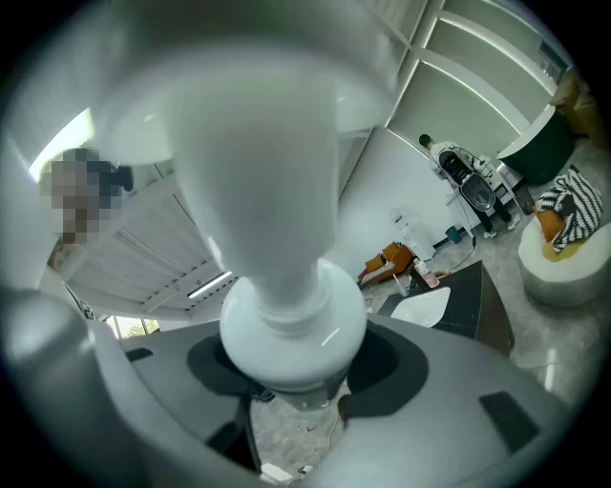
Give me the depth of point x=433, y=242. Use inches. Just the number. 98
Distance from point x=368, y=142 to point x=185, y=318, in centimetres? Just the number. 679
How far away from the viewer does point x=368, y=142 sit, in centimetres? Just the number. 265
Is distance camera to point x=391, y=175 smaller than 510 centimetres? yep
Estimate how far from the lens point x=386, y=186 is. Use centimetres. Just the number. 288
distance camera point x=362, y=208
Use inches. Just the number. 145
